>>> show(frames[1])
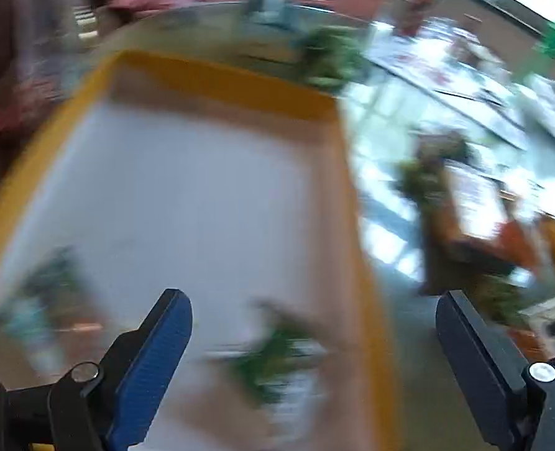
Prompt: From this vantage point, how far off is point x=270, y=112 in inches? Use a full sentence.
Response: The distance between the camera and point x=270, y=112 comes out to 13.3 inches.

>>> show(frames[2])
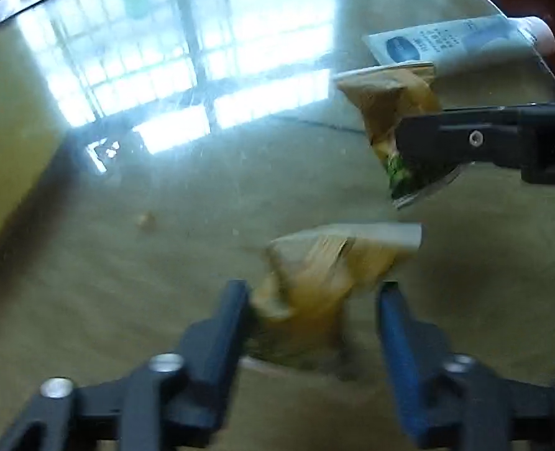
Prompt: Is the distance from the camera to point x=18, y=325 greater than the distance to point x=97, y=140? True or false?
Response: false

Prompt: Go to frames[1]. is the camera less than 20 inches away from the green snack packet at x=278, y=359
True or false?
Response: true

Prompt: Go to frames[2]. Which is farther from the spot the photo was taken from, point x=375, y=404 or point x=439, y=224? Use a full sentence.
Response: Between point x=375, y=404 and point x=439, y=224, the one lying at greater depth is point x=439, y=224.

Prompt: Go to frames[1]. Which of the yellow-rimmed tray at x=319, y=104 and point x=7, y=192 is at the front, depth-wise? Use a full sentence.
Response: Depth-wise, of the yellow-rimmed tray at x=319, y=104 and point x=7, y=192, the nearer is point x=7, y=192.

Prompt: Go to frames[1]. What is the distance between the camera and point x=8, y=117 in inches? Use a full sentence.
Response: Judging by eye, point x=8, y=117 is 10.9 inches from the camera.

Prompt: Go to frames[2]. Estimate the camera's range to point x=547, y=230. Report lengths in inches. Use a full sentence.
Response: In camera coordinates, point x=547, y=230 has a depth of 5.9 inches.

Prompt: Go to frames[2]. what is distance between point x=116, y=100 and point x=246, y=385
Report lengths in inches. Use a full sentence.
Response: Between point x=116, y=100 and point x=246, y=385, the distance is 6.9 inches.

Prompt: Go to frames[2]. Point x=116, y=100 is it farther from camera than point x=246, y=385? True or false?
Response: true

